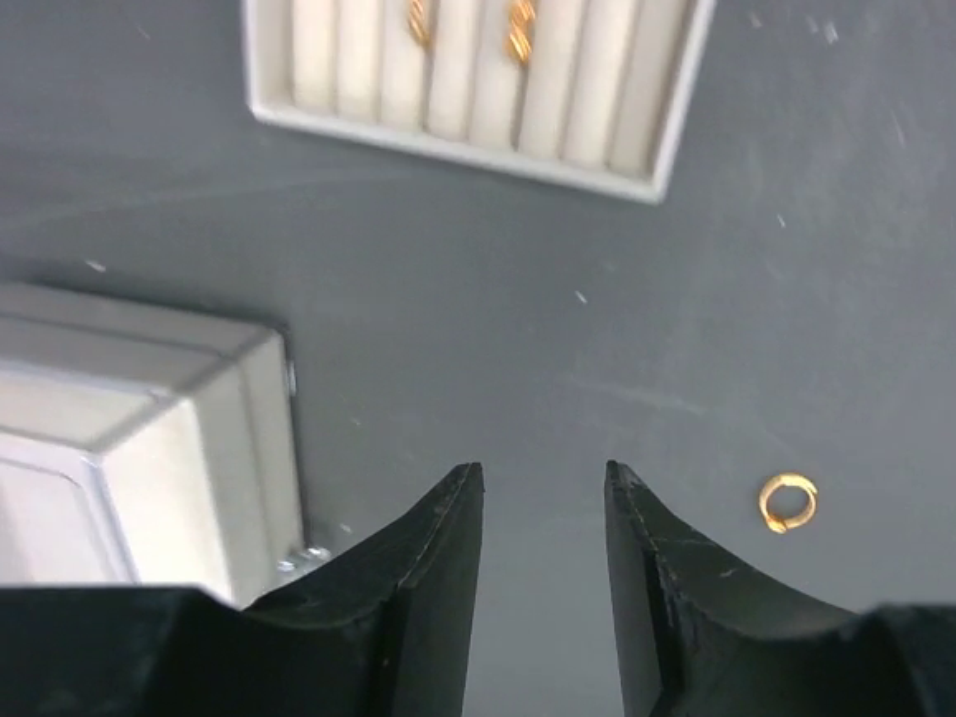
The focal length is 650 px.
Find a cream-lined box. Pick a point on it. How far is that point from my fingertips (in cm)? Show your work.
Where the fingertips would meet: pixel (540, 480), depth: about 14.9 cm
Cream-lined box: pixel (588, 116), depth: about 19.5 cm
Forward = object depth - fingertip depth = 19.5 - 14.9 = 4.6 cm
Right of the fingertips: about 1.5 cm
Down from the fingertips: about -10.4 cm
Total distance = sqrt(forward^2 + right^2 + down^2) = sqrt(4.6^2 + 1.5^2 + (-10.4)^2) = 11.5 cm
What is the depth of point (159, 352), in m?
0.235
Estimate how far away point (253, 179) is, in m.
0.244
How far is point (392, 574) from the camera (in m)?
0.084
